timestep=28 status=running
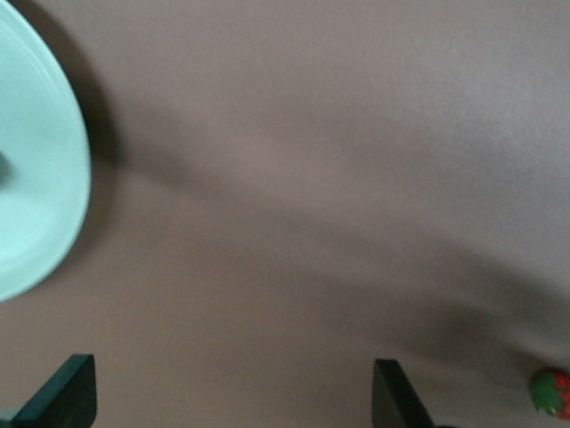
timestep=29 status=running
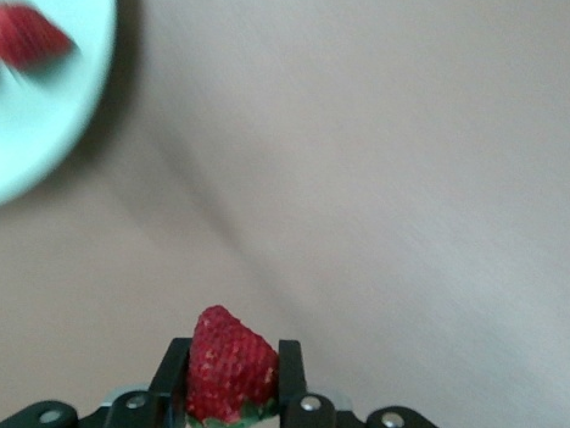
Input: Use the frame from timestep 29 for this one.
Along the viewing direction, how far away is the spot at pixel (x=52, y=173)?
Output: 23.9 cm
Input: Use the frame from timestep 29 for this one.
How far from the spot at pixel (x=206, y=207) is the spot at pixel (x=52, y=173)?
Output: 8.3 cm
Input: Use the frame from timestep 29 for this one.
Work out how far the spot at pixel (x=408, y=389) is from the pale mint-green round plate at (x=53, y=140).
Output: 22.0 cm
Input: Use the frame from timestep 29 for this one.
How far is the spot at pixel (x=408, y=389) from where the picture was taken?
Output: 25.3 cm
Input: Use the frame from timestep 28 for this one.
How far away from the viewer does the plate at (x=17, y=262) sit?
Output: 27.8 cm
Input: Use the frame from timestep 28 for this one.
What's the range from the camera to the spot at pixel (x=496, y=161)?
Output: 28.2 cm
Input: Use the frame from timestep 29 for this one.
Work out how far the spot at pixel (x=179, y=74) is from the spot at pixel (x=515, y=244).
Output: 18.5 cm
